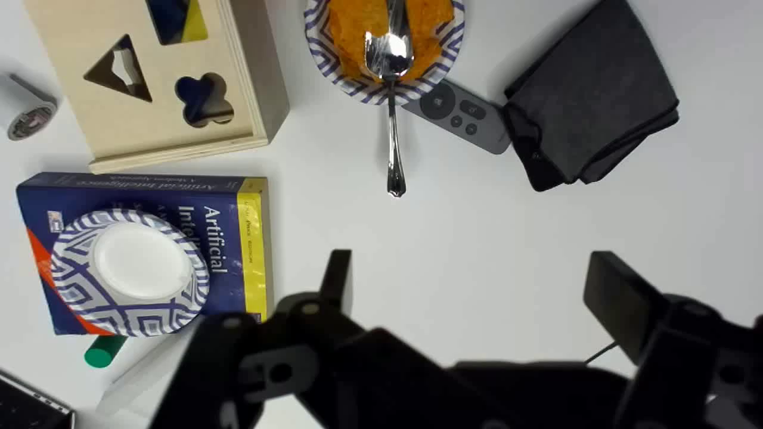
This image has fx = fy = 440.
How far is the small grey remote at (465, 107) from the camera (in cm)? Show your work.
Physical size ≈ 4.8 cm
Opposite edges: (452, 133), (473, 93)
Apparent size = √((473 - 452)² + (133 - 93)²) = 45 px
Depth = focal length × physical size / apparent size = 440 × 4.8 / 45 = 46.9 cm
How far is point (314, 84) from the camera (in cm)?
46.0
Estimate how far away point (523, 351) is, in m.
0.64
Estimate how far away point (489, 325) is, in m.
0.62
